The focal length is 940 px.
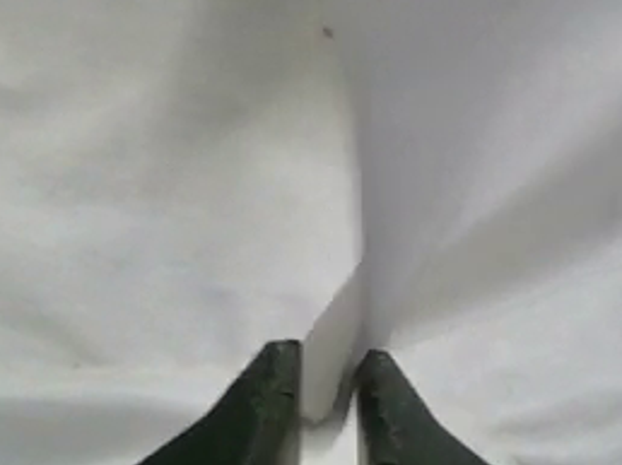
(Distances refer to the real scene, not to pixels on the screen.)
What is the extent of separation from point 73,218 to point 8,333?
0.04 m

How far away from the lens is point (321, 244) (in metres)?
0.24

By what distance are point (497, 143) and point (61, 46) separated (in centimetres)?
10.6

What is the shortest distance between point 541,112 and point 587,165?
0.02 metres

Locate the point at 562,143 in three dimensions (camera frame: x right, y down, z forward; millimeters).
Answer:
(63, -22, 234)

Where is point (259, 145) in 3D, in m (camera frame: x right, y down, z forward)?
(-0.012, -0.020, 0.219)

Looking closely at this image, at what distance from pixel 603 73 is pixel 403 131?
50 mm

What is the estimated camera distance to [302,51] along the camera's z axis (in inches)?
8.27

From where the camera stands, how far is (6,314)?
0.23m

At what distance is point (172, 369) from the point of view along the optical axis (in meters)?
0.25

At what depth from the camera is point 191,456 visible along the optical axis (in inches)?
3.83

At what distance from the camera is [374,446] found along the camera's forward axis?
0.339 ft

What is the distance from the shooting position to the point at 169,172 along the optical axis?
0.22 metres

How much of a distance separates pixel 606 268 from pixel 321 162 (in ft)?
0.30

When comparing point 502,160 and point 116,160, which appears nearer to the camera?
point 116,160

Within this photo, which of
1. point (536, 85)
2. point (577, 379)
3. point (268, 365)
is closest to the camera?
point (268, 365)

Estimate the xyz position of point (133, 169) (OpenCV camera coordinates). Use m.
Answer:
(-0.040, -0.014, 0.214)

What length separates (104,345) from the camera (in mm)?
244

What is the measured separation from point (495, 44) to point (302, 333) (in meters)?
0.09

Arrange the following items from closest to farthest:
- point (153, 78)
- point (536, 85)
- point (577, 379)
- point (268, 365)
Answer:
point (268, 365) < point (153, 78) < point (536, 85) < point (577, 379)

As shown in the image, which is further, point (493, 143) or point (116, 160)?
point (493, 143)

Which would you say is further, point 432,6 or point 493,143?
point 493,143

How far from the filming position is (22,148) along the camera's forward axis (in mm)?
206
